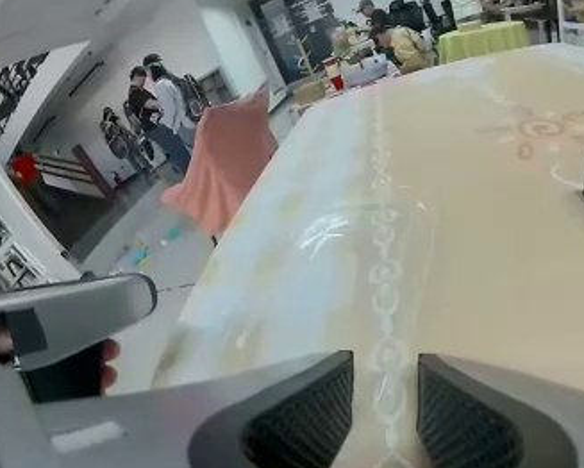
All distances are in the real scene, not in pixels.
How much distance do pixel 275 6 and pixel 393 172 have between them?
638.2 cm

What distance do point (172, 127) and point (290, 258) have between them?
2844 mm

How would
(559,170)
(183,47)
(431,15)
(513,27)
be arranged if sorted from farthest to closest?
1. (183,47)
2. (431,15)
3. (513,27)
4. (559,170)

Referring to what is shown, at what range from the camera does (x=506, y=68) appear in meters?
0.290

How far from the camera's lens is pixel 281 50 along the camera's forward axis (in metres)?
5.199

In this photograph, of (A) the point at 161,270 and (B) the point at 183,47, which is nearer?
(A) the point at 161,270

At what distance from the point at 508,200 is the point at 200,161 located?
1.272 m

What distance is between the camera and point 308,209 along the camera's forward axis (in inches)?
9.53

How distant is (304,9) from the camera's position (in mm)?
4608

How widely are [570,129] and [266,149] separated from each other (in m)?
1.367

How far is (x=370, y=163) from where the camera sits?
0.824 feet

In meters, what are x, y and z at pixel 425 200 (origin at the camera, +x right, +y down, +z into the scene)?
(0.092, -0.023, 0.171)

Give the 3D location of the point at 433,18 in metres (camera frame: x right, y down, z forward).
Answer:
(2.103, -3.713, 3.355)

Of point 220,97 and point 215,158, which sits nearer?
point 215,158

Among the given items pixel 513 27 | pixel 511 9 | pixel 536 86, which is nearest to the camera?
pixel 536 86

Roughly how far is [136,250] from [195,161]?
8.268ft

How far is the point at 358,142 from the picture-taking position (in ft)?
0.998

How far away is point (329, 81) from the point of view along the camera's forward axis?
1.346 m

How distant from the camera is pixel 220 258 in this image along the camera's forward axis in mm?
255

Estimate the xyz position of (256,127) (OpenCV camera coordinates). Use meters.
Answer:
(-0.185, -0.495, 1.273)

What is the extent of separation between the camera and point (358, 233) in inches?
7.25

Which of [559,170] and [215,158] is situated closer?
[559,170]

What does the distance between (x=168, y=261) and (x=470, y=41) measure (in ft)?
9.564
